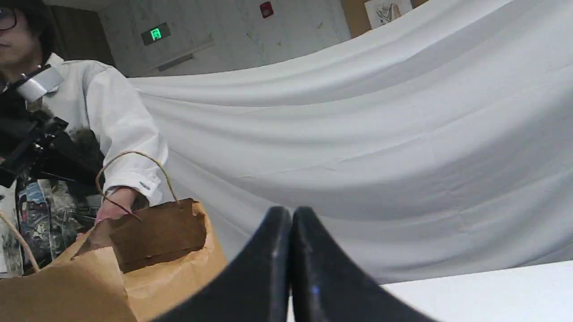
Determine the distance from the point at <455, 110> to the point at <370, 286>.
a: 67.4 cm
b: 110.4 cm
b: 110.4 cm
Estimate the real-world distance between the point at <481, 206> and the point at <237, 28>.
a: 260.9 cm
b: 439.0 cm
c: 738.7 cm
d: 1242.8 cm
b: 439.0 cm
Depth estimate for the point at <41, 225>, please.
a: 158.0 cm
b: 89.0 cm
b: 89.0 cm
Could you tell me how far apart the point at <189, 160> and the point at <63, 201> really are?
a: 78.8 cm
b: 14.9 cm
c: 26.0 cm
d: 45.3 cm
d: 45.3 cm
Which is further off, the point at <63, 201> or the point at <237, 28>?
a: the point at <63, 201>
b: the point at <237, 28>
b: the point at <237, 28>
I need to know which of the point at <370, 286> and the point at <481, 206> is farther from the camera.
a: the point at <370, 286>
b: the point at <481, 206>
b: the point at <481, 206>
